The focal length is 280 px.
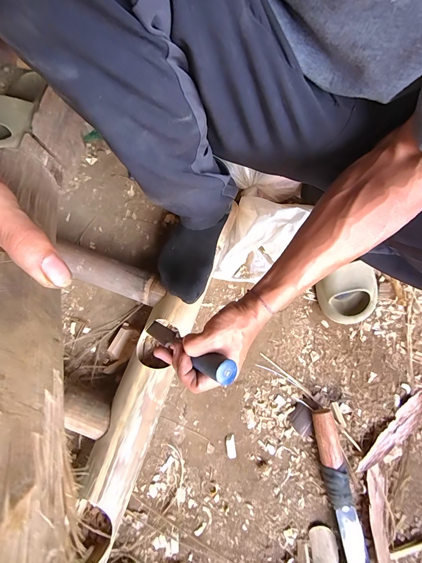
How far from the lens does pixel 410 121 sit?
25.4cm

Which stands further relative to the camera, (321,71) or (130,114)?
(321,71)

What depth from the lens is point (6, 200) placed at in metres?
0.153

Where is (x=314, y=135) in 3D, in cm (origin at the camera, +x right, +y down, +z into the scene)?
(11.7, -16.5, 31.7)

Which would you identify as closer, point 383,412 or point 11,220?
point 11,220

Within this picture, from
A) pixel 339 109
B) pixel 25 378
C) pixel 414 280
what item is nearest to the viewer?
pixel 25 378

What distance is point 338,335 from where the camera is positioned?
540 mm

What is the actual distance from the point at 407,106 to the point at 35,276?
1.211 feet

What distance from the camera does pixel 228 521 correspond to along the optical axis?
0.446m

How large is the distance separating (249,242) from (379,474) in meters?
0.445

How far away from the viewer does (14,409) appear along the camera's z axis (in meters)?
0.114

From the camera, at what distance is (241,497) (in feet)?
1.494

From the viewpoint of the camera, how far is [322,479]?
0.460 m

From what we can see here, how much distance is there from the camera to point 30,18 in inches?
5.48

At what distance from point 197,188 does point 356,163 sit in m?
0.175

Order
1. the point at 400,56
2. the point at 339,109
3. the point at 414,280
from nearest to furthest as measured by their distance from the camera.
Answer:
1. the point at 400,56
2. the point at 339,109
3. the point at 414,280

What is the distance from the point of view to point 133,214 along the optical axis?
0.592 m

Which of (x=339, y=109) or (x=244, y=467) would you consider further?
(x=244, y=467)

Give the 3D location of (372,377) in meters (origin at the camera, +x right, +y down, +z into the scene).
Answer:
(0.301, 0.178, 0.519)

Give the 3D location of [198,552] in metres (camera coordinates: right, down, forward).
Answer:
(-0.019, 0.420, 0.433)

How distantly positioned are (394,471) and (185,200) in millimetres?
555

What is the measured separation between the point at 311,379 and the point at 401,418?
0.164m

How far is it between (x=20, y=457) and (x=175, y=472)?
0.433 meters
